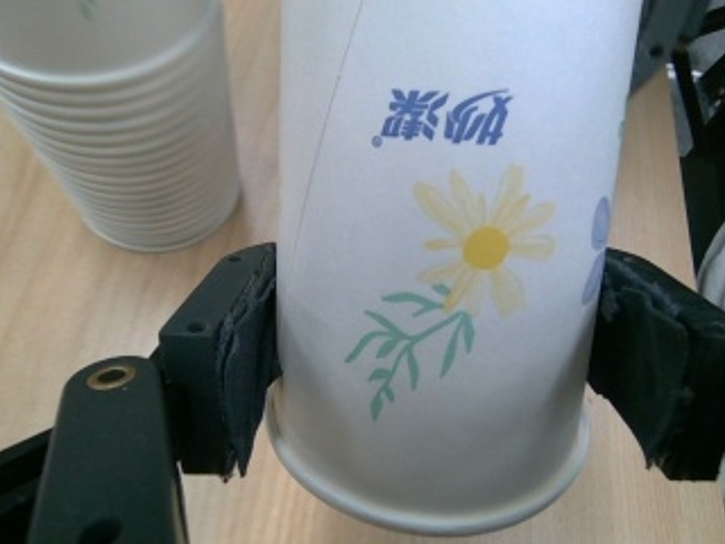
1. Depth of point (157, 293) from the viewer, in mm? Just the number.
211
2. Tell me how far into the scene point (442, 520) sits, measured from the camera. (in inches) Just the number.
3.3
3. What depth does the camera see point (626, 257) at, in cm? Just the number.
9.1
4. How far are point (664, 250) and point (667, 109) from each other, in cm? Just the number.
10.6
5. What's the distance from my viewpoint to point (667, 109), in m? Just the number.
0.305
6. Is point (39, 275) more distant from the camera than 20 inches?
Nope
